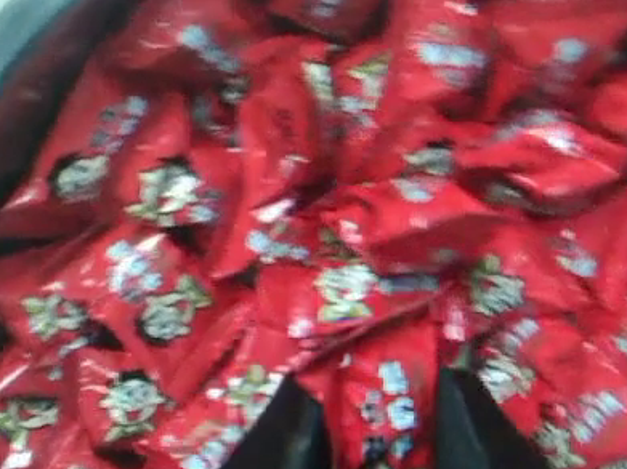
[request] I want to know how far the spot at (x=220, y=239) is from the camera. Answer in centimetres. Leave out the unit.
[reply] 17.3
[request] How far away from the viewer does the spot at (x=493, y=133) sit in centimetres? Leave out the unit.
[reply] 16.4
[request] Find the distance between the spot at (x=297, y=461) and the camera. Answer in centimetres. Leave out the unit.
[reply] 10.5
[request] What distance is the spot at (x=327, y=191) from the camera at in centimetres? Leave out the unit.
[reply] 17.0
